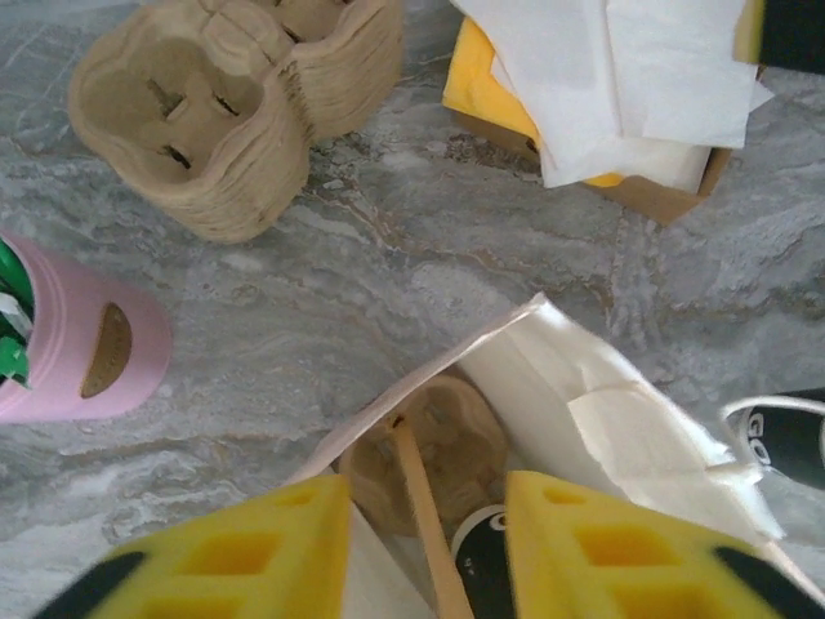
Is it true that the part of the brown box near (663, 203) is anywhere but the right half of the image? Answer: no
On a centred gripper, which side is a bumper pad against the brown box near (663, 203) least needed, right or left? Answer: left
